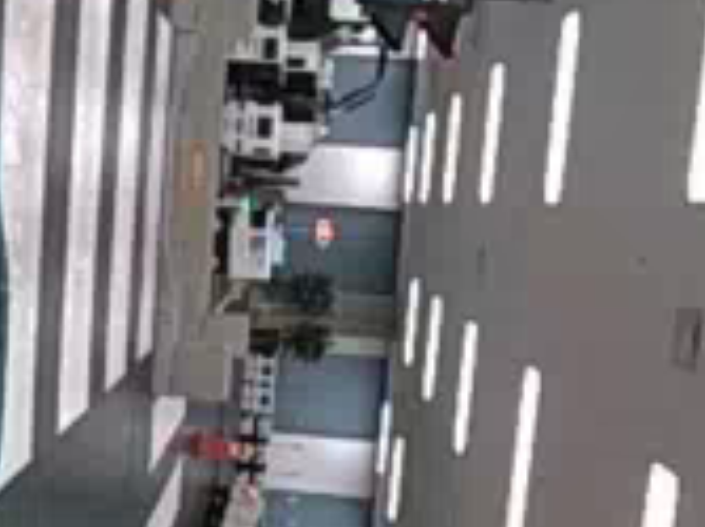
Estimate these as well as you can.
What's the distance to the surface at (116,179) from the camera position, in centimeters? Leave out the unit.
474.9

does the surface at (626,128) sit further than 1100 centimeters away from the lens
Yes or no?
no

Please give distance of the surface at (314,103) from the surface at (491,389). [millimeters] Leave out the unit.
3877

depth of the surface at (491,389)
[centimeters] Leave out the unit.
780.2

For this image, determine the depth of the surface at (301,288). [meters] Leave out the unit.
13.621

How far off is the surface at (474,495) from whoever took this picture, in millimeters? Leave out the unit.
7954

